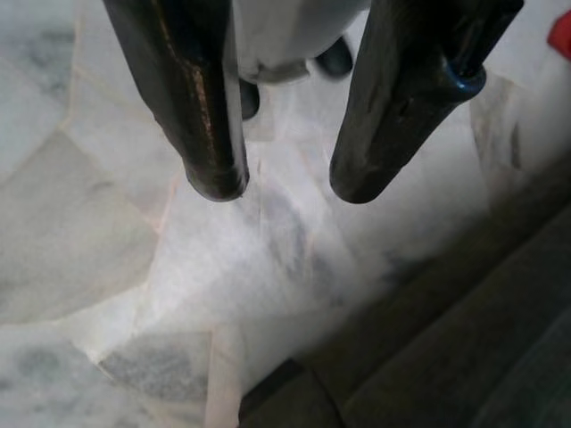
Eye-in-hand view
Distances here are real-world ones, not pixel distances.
- How long would a straight line from the point at (244, 300) to the point at (459, 361) be?
- Around 37.5 centimetres.
- Which has the larger depth value, the point at (244, 300) or the point at (151, 94)?
- The point at (244, 300).
- What distance is the point at (459, 361) from the camera at?
- Around 37.5 centimetres.
